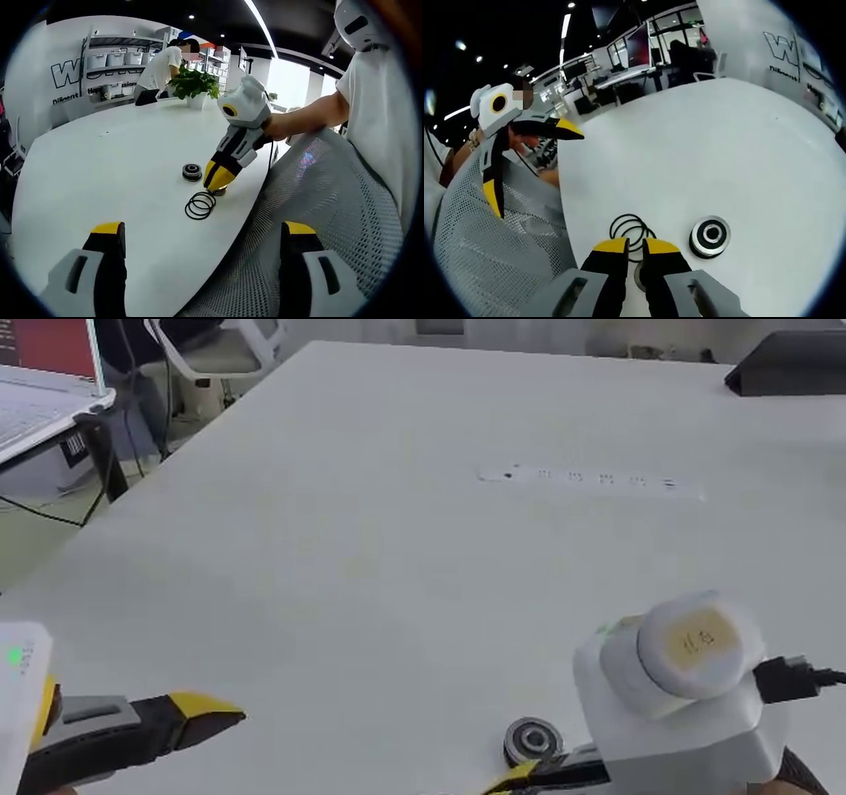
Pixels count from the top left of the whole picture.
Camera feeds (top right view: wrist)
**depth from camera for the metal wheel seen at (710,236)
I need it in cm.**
About 10.9 cm.

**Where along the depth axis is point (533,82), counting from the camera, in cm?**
322.0 cm.

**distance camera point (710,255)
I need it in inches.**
4.1 in or so.

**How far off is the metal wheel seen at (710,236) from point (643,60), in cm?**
I'd say 68.8 cm.

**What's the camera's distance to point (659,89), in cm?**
It's roughly 67.1 cm from the lens.

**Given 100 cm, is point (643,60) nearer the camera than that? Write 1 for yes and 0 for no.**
1

